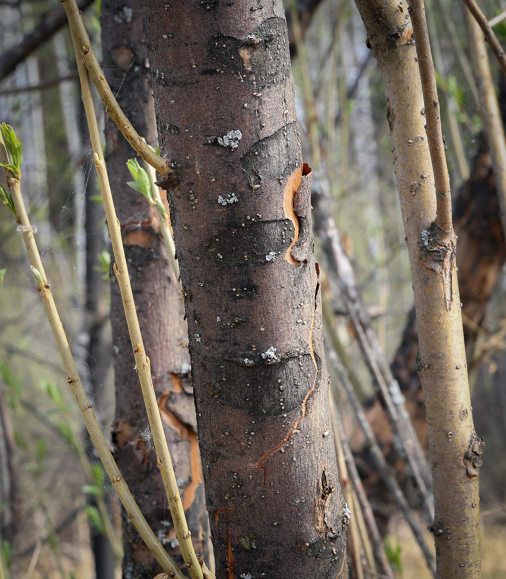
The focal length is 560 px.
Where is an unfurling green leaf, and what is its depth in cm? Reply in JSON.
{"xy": [139, 179], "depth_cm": 34.6}
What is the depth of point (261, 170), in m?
0.287
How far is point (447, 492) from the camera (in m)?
0.340
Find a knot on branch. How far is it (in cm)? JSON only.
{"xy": [439, 256], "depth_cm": 32.7}
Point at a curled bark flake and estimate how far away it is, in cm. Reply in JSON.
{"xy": [303, 217], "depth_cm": 30.0}
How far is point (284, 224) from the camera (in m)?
0.293
